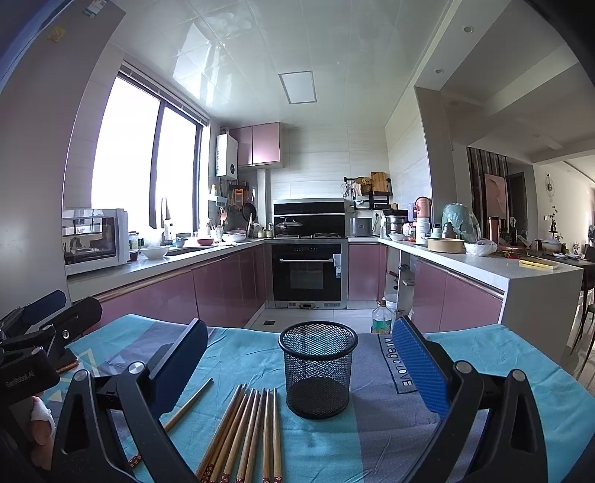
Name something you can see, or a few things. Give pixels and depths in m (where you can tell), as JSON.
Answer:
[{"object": "green bottle", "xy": [381, 320], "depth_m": 1.667}, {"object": "black mesh cup", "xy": [318, 368]}, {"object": "oven", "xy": [307, 271], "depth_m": 2.429}]

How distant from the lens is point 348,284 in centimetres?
239.7

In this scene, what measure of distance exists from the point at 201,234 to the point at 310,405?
7.434 ft

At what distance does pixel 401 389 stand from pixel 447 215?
1543 mm

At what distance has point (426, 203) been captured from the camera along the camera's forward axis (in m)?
1.55

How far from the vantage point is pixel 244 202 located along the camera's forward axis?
2812 millimetres

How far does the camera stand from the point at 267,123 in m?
2.52

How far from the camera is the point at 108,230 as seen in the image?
68.5 cm

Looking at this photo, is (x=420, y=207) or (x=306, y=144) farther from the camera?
(x=306, y=144)

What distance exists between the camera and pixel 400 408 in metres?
0.21

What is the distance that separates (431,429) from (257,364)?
273mm

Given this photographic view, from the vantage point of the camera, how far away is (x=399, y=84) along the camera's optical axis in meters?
1.51

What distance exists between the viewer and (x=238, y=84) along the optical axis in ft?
5.19

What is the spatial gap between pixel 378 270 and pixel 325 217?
0.90m

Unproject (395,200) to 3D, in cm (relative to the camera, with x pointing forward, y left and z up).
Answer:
(253.3, -116.5, 68.9)

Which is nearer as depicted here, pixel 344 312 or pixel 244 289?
pixel 244 289

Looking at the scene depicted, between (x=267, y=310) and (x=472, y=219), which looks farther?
(x=267, y=310)

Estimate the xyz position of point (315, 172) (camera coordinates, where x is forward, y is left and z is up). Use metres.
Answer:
(2.812, -0.204, 1.092)
